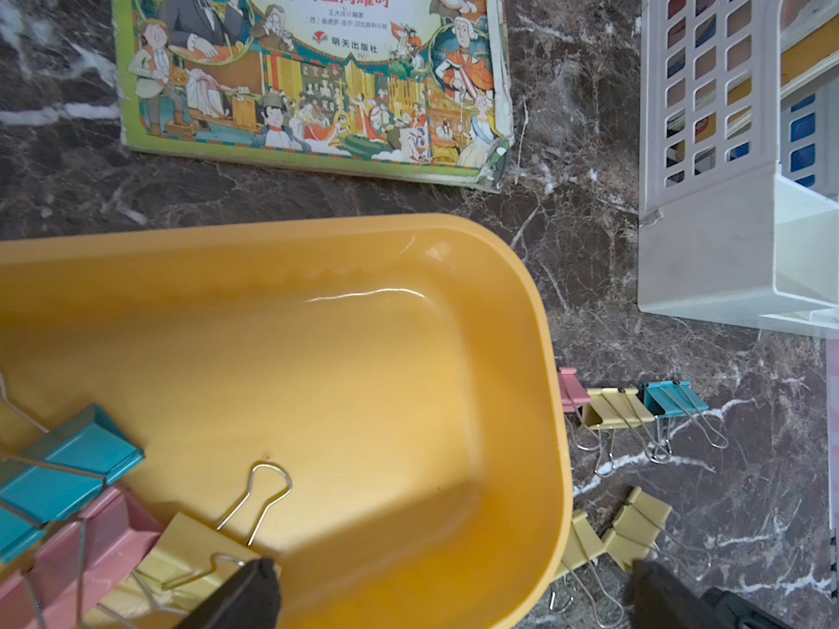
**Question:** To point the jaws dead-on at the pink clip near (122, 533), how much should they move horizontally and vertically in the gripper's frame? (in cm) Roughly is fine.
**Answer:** left: 12 cm and down: 3 cm

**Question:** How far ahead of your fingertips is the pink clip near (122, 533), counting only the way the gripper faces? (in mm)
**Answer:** ~38 mm

